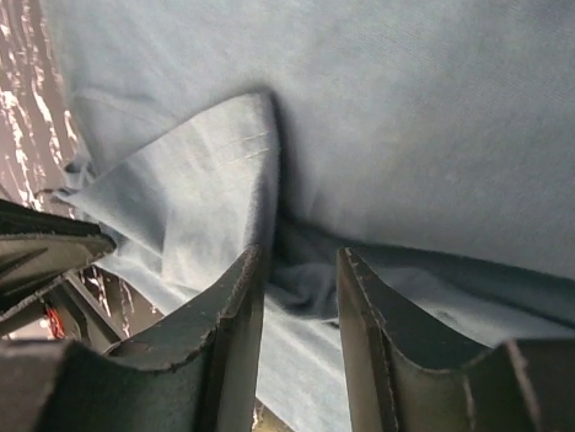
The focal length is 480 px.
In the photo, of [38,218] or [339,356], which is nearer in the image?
[339,356]

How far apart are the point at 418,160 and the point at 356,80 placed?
0.102 ft

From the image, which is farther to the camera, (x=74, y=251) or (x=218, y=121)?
(x=74, y=251)

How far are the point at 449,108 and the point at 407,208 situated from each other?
3.5 cm

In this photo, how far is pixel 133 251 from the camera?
0.31 meters

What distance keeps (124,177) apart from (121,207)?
17mm

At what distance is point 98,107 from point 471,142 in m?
0.22

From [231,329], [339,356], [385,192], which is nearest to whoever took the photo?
[231,329]

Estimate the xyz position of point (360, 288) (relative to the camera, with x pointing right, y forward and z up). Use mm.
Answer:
(16, 106, -16)

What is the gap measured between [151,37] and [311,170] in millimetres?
102

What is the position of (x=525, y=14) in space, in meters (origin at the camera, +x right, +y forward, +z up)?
(0.055, 0.106, 0.046)

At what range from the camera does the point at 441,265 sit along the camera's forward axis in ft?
0.48

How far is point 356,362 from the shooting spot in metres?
0.10

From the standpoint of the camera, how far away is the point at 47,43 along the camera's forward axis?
0.33m

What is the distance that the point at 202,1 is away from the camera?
18.0 cm

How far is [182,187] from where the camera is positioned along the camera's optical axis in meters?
0.24

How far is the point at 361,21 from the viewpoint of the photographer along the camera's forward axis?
0.14 meters

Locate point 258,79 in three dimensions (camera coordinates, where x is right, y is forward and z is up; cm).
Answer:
(-1.1, 17.9, 5.1)

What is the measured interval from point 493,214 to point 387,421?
85 mm

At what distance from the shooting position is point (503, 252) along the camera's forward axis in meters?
0.13

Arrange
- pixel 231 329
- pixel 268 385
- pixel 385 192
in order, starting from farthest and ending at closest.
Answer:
pixel 268 385 → pixel 385 192 → pixel 231 329

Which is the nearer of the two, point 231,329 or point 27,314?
point 231,329

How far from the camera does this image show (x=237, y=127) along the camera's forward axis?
0.19 metres
